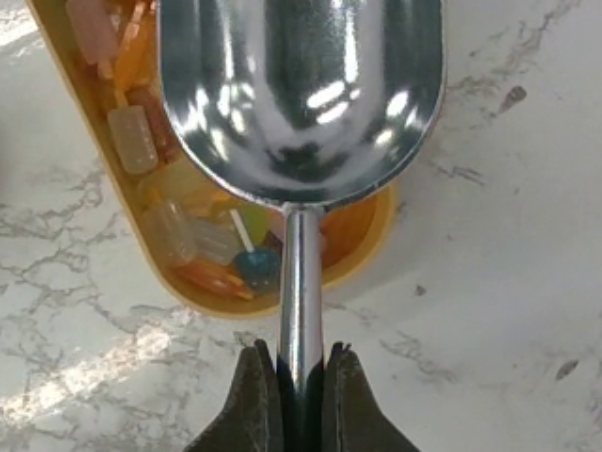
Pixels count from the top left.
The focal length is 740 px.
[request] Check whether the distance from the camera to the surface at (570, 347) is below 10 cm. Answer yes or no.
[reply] No
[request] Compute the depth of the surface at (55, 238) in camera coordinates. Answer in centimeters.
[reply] 33 cm
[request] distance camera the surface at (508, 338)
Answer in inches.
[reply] 13 in
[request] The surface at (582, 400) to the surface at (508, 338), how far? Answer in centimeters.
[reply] 5 cm
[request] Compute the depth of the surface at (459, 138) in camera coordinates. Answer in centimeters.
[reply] 33 cm
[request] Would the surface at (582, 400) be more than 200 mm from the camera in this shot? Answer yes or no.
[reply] Yes
